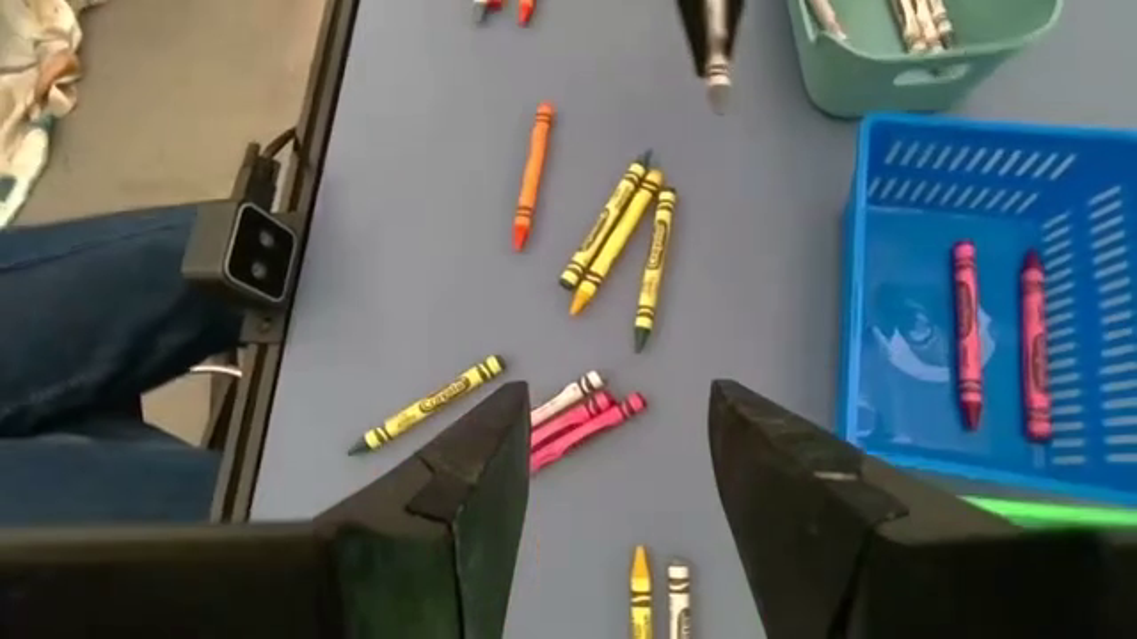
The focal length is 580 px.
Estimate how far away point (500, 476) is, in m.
0.076
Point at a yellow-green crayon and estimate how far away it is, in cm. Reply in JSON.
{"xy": [484, 371], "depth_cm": 29.1}
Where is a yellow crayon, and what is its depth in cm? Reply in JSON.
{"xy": [649, 187], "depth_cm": 31.0}
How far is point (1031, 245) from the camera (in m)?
0.279
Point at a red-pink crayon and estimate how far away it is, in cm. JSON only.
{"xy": [969, 371], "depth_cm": 25.9}
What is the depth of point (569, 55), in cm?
35.1
